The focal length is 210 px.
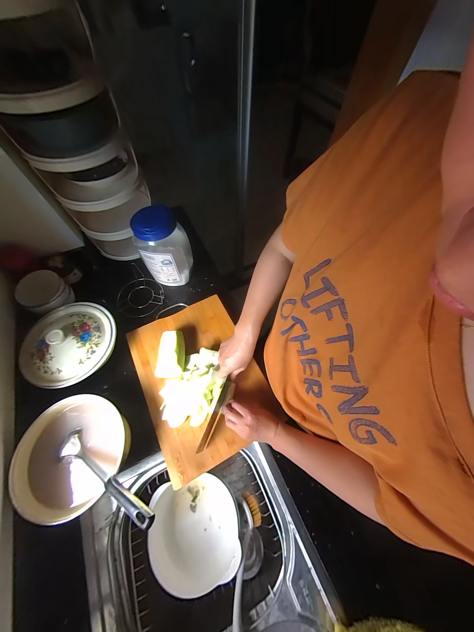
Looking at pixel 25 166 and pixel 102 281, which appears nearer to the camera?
pixel 25 166

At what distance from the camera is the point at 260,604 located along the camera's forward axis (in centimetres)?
39.5

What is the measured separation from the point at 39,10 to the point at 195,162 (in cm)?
71.5

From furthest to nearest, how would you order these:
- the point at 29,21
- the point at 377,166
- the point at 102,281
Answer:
the point at 102,281 > the point at 29,21 > the point at 377,166

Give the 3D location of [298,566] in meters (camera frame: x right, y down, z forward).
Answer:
(0.121, 0.496, 0.413)

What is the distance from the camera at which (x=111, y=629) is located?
363 mm

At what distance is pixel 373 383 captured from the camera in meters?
0.215

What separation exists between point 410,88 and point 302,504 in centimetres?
64.3

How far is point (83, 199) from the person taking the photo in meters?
0.576

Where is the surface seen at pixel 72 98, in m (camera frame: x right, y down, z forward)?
(-0.317, -0.420, 0.402)

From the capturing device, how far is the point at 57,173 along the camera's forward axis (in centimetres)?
49.2

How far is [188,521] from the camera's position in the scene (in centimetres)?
53.4

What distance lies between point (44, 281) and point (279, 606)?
901mm

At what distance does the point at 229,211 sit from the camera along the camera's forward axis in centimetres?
143.9

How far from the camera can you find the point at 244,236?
63.92 inches

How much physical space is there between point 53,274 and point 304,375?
28.17 inches

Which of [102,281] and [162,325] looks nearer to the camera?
[162,325]

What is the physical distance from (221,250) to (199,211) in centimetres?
34.6

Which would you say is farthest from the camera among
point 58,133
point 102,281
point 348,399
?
point 102,281

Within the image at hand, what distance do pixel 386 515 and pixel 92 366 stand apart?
595 millimetres

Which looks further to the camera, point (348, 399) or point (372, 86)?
point (372, 86)

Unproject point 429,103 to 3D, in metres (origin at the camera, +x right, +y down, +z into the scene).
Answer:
(0.147, -0.162, 0.159)

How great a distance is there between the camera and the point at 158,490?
1.652ft
